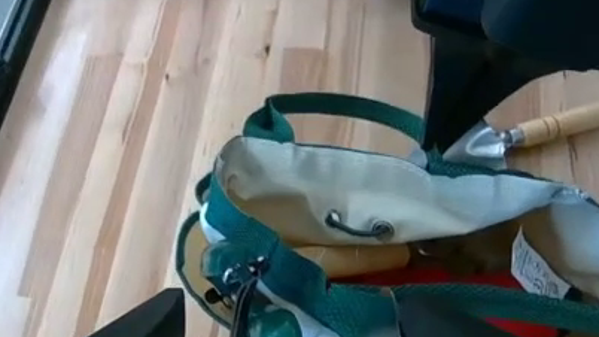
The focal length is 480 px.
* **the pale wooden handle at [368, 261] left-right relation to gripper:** Right.
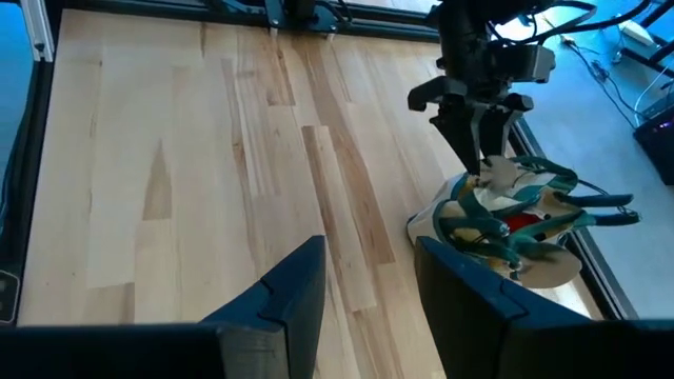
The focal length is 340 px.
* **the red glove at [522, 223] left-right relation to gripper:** Right.
